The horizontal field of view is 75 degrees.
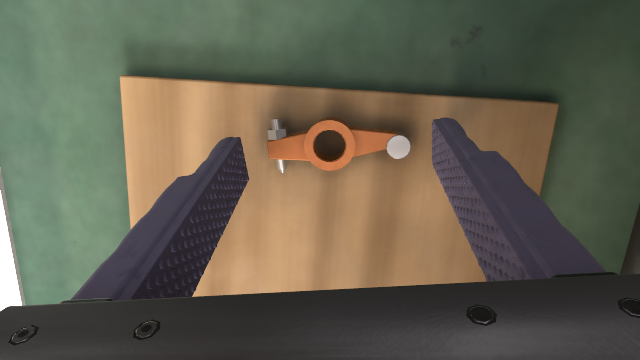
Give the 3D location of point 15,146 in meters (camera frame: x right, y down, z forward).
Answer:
(-0.189, -0.021, 0.259)

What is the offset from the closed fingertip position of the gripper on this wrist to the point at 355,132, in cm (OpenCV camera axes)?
(1.0, -1.0, 1.1)

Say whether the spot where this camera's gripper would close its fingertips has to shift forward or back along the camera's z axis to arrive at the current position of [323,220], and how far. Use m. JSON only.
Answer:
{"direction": "forward", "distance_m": 0.039}

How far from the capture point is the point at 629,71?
22.0 centimetres

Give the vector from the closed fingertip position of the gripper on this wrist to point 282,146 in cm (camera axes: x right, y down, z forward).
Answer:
(-2.8, -0.3, 1.6)

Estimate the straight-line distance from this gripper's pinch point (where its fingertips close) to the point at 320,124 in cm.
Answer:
1.9

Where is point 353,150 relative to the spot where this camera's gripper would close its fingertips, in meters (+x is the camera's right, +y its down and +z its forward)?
(0.009, -0.001, 0.012)

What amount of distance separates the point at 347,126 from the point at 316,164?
26 mm

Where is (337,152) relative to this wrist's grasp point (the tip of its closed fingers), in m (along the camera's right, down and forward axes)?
(0.002, -0.001, 0.027)

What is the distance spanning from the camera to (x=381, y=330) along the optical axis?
0.225 ft

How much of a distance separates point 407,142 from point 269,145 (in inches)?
2.88

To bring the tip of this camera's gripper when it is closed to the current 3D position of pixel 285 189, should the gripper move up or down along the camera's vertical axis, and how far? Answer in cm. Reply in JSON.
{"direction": "down", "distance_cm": 2.0}

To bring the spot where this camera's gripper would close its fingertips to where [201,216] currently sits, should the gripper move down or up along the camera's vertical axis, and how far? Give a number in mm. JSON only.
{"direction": "down", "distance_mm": 28}

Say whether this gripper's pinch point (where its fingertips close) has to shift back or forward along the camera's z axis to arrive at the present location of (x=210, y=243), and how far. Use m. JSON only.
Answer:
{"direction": "back", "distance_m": 0.053}

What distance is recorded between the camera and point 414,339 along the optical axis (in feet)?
0.217

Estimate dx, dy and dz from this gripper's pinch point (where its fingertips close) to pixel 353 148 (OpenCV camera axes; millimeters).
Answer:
(9, -2, 12)

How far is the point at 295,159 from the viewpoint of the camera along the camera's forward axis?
225mm

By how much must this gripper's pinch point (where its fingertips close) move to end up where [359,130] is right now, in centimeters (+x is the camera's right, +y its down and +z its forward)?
(1.2, -1.1, 1.1)

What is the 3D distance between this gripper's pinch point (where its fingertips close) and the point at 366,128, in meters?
0.027

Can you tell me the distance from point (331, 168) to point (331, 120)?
1.01 inches
